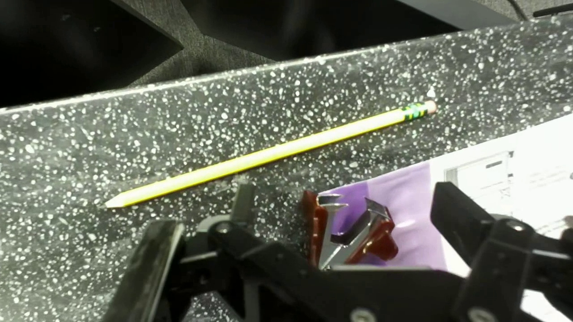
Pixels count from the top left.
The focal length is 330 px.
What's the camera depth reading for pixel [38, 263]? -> 17.7 centimetres
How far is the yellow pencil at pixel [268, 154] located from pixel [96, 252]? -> 10.9 centimetres
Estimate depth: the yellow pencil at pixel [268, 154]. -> 18.0 centimetres
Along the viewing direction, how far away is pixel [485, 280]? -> 8.1 centimetres
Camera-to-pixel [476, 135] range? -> 20.3 centimetres
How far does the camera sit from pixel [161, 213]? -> 18.3 centimetres
